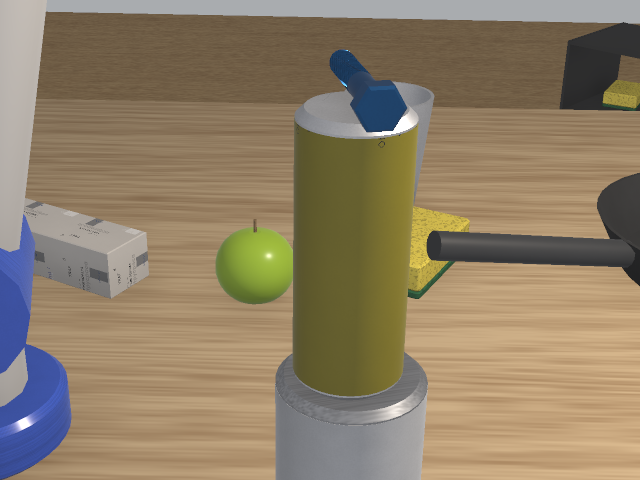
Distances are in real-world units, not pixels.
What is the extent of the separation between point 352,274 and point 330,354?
0.042 m

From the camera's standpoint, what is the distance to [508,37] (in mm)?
5010

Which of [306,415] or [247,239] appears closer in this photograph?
[306,415]

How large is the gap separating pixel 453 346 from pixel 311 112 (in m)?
0.342

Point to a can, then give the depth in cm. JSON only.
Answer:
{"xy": [350, 248], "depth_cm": 42.5}

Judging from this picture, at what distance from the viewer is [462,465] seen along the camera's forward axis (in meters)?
0.596

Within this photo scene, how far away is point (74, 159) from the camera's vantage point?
1.041 meters

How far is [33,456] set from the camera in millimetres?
581

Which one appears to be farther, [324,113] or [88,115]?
[88,115]

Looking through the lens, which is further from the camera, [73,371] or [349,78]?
[73,371]

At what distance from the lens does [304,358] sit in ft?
1.508

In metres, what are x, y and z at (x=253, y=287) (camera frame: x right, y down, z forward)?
(-0.049, 0.035, 0.739)

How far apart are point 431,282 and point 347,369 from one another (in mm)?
355

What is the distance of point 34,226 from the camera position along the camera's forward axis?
79.6 cm

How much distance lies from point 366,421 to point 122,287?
0.374m

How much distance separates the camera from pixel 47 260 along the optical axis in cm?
79.2

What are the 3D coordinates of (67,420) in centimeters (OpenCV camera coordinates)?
(-15.4, 11.0, 61.1)

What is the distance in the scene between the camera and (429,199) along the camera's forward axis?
0.961 meters
